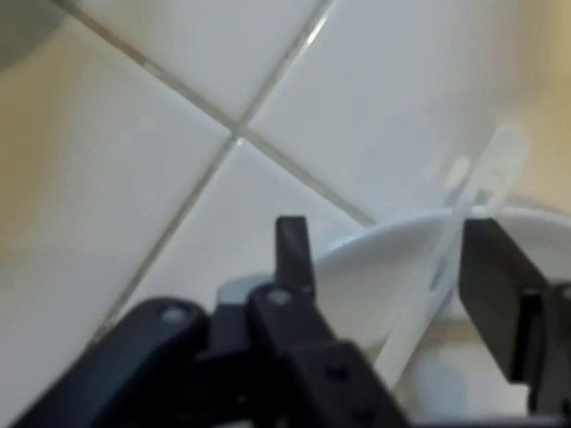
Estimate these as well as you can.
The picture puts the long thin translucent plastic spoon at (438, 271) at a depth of 210 mm.
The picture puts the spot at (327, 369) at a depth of 99 mm.
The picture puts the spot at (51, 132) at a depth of 180 mm.
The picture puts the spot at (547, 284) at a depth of 135 mm.
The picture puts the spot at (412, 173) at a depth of 215 mm.
